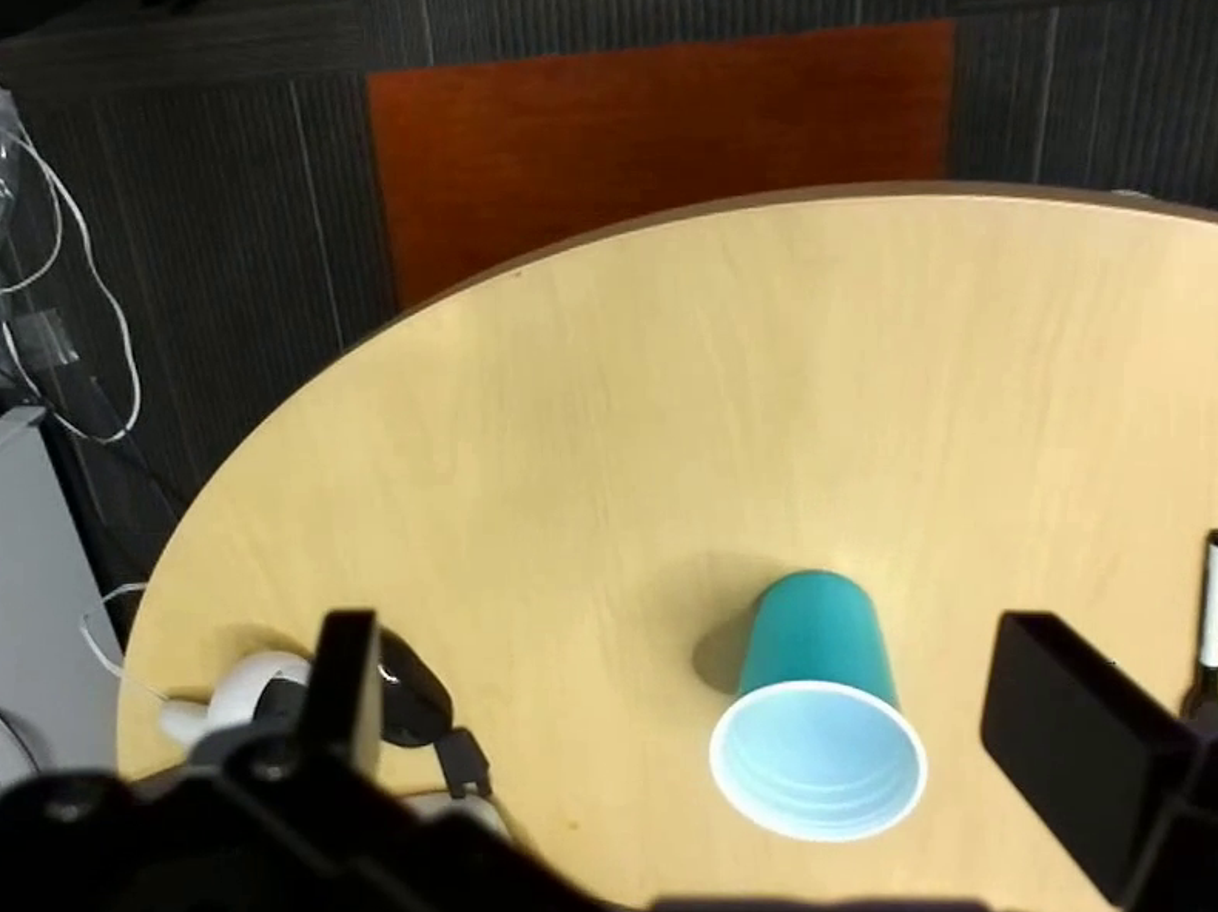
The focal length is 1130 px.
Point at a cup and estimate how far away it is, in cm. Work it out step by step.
Position in the image: (820, 647)
Endpoints: (760, 600), (846, 840)
Span in the image = sqrt((846 - 760)^2 + (840 - 600)^2) = 255 px
Real span: about 12.6 cm
Distance = focal length * real span / span in the image = 1130 * 12.6 / 255 = 55.8 cm
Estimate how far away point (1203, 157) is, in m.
1.176
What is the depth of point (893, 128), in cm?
123.9
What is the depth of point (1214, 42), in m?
1.121
